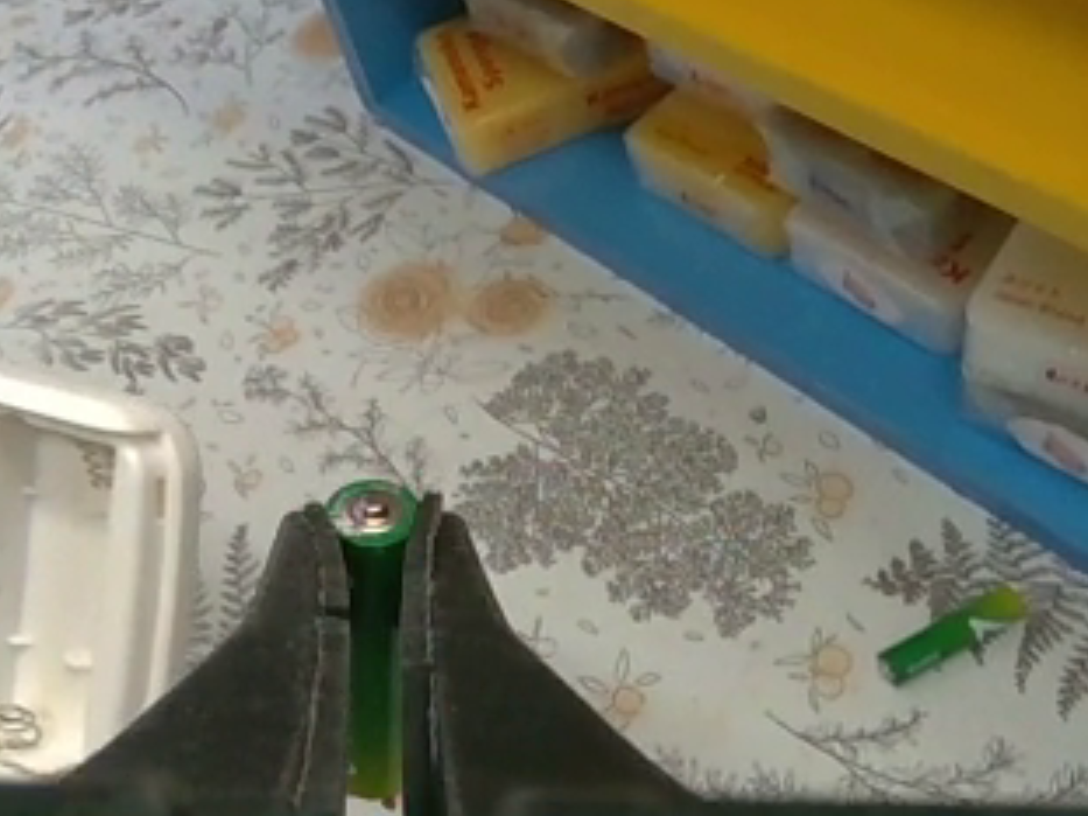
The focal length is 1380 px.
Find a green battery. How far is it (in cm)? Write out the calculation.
Position in the image: (960, 635)
Opposite edges: (885, 678), (1023, 602)
Apparent size = √((1023 - 885)² + (678 - 602)²) = 158 px
Actual size ≈ 4.6 cm
Depth = focal length × actual size / apparent size = 1380 × 4.6 / 158 = 40.2 cm
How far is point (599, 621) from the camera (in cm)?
42.9
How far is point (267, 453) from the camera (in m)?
0.508
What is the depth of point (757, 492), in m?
0.441
